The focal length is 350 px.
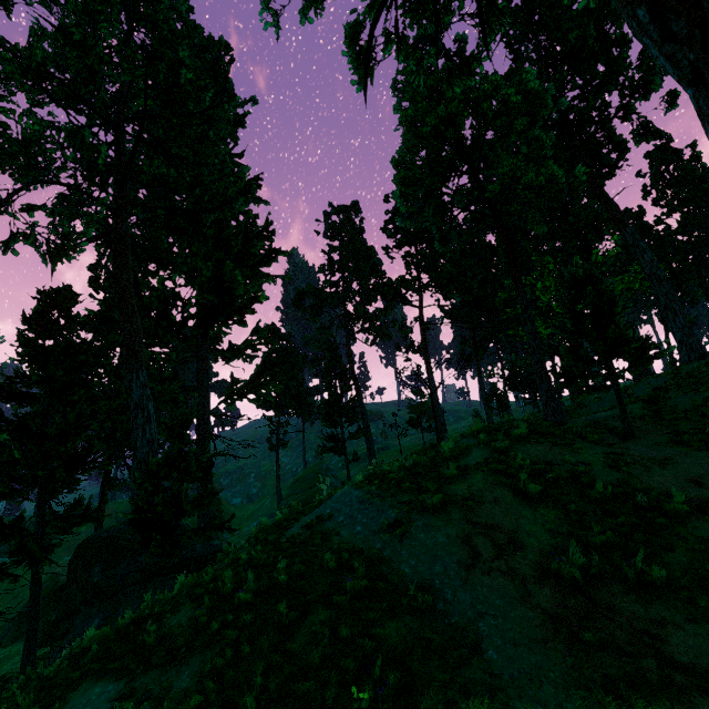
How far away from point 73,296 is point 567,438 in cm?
3192

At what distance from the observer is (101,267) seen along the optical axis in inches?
1197

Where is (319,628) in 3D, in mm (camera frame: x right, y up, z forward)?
(-528, -4145, 5359)

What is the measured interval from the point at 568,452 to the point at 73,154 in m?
29.1

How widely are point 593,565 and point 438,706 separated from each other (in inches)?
124

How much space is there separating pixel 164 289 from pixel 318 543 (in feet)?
104

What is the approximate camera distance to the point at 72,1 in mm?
21219

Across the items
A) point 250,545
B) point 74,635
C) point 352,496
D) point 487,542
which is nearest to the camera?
point 487,542

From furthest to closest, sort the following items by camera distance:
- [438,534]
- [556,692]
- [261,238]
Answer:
1. [261,238]
2. [438,534]
3. [556,692]

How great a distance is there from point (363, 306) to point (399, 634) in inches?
1820

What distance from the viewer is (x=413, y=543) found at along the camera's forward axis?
267 inches

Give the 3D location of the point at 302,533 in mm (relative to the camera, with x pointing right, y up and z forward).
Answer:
(-1228, -4266, 8453)

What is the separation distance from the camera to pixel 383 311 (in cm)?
4178

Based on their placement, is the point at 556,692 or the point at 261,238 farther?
the point at 261,238

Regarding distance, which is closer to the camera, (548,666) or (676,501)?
(548,666)

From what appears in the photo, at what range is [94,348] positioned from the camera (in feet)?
85.9

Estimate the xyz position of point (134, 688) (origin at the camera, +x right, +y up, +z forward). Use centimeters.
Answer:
(-351, -533, 566)

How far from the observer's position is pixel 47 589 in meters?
34.0

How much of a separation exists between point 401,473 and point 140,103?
31.9 metres

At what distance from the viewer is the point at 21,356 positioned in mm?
23906

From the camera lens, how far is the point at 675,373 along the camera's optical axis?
1839 centimetres

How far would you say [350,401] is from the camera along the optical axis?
36.8 metres
